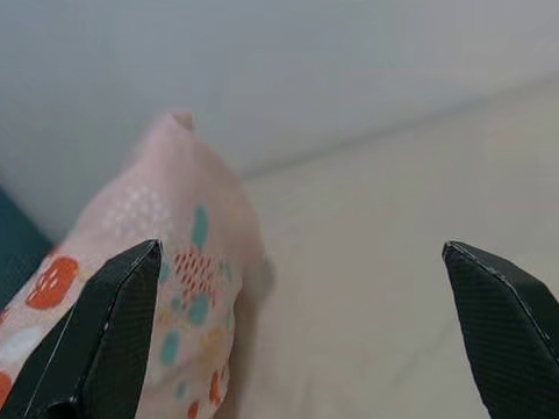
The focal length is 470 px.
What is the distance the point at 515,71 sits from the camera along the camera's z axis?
854 millimetres

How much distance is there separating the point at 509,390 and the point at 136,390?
71 mm

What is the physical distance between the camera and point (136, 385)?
9.3cm

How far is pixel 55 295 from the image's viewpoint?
1.173ft

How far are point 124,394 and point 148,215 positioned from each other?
0.346 meters

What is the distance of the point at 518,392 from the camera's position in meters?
0.085

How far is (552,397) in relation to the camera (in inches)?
2.97

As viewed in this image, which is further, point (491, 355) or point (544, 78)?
point (544, 78)

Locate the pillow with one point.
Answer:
(173, 281)

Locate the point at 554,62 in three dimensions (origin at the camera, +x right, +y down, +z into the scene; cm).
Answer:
(49.7, -26.7, 85.0)

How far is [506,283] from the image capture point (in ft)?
0.296

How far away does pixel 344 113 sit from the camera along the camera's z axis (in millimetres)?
891

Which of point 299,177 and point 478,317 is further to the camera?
point 299,177

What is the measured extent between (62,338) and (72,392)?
13 millimetres

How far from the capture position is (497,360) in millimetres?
93

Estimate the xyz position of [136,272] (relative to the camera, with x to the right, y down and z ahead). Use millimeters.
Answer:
(-29, 13, 95)

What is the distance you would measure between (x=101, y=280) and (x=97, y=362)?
21mm

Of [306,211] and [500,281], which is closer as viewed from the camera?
[500,281]
